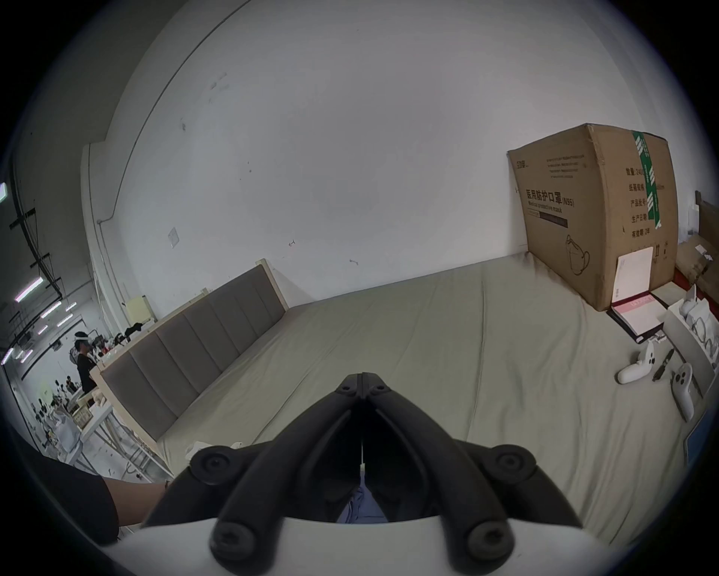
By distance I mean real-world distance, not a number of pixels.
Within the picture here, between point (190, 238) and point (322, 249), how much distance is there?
1356 millimetres

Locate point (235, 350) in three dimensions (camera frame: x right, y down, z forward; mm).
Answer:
(-639, 322, 949)

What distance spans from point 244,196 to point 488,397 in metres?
1.534

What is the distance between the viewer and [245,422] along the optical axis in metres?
0.494

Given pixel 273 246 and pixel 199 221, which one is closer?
pixel 273 246

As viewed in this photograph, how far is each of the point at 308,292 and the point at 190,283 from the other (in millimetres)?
1453

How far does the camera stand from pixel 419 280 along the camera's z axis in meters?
1.026

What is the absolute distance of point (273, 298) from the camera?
51.47 inches

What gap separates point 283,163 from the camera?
3.334 ft

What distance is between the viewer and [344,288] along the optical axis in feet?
4.085

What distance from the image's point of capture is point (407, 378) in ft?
1.571

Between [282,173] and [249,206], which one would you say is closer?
[282,173]

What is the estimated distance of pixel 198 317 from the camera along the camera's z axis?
0.808 m

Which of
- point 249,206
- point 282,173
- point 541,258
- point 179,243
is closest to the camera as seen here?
point 541,258

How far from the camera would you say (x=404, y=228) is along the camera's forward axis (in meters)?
1.008

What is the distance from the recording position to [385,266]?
1.119 meters

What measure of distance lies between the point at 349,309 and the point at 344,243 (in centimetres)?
36.6

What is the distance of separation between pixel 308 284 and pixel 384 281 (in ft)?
1.583

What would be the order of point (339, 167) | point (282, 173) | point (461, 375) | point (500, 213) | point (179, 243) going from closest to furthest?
1. point (461, 375)
2. point (500, 213)
3. point (339, 167)
4. point (282, 173)
5. point (179, 243)

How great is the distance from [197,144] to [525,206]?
218.9 centimetres

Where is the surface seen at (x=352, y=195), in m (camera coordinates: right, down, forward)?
(-0.035, -0.468, 1.006)

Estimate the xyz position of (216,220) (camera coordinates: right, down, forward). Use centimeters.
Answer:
(-107.1, -50.8, 130.6)
